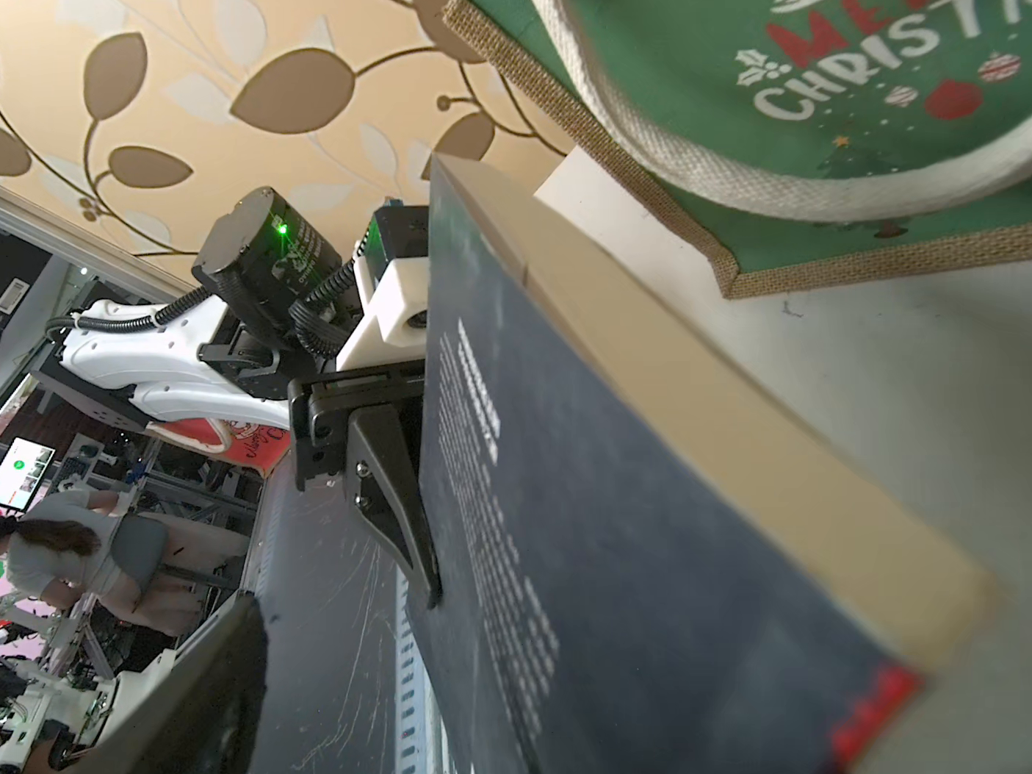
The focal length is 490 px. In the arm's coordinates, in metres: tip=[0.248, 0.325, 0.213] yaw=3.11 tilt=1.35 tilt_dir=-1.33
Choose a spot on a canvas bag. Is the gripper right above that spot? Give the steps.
Canvas bag: at (845, 10)
Spot straight below the gripper: (861, 748)
Gap right in the picture ≈ 0.130 m, after correcting for the viewing angle (in raw pixels, the point is left of the landing spot)
Gap up in the picture ≈ 0.168 m
Picture right, in the arm's axes = (cos(yaw), sin(yaw)) = (cos(3.11), sin(3.11)) = (-1.000, 0.032)
Picture up, in the arm's axes = (-sin(yaw), cos(yaw)) = (-0.032, -1.000)
Move = gap right × picture right + gap up × picture up = 0.130 × (-1.000, 0.032) + 0.168 × (-0.032, -1.000) = (-0.135, -0.164) m
New position = tip + move = (0.248, 0.325) + (-0.135, -0.164) = (0.113, 0.161) m
Distance to move = √((-0.135)² + (-0.164)²) = 0.212 m
Lined up (within 0.02 m)? 0.212 ≥ 0.02, so no
